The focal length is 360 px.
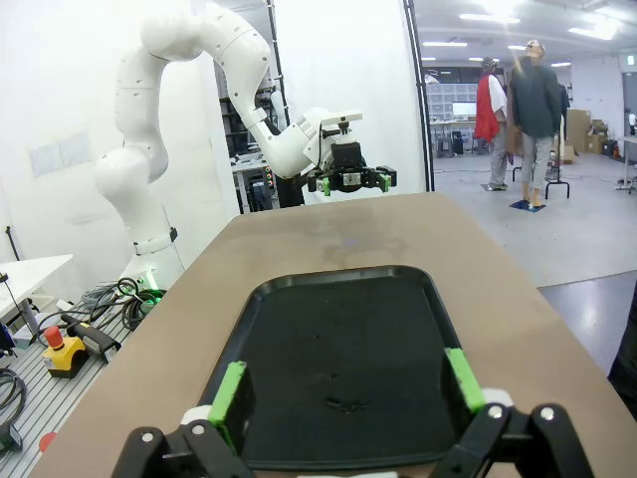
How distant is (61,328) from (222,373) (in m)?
0.64

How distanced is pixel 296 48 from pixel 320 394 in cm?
223.9

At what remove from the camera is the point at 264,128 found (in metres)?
0.72

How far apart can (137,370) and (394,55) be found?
2.31 m

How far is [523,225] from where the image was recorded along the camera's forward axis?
287.2 centimetres

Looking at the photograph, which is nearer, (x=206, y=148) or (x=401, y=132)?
(x=206, y=148)

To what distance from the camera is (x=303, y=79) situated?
2106mm

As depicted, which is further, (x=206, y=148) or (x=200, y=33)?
(x=206, y=148)

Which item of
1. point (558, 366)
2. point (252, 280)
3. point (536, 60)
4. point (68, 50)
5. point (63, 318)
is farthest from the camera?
point (536, 60)

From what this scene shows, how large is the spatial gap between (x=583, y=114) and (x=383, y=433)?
7602 millimetres

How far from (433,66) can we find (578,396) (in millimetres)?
6079

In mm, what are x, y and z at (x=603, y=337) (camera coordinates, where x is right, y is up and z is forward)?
(1484, -452, 1389)

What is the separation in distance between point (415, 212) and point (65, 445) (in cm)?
78.1

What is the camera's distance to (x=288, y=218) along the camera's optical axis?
0.87 m

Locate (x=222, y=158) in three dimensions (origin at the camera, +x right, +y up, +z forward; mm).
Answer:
(-515, 486, 1794)

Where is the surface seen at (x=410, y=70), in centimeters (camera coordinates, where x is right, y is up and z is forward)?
(60.4, 119.5, 209.3)

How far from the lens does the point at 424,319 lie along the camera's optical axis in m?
0.42

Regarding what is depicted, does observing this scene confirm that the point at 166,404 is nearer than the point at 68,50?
Yes

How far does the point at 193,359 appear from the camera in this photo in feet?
1.33

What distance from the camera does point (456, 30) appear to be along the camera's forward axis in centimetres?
477.1

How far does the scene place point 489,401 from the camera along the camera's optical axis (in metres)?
0.10

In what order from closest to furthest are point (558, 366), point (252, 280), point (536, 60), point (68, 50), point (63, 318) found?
1. point (558, 366)
2. point (252, 280)
3. point (63, 318)
4. point (68, 50)
5. point (536, 60)

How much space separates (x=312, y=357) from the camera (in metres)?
0.39
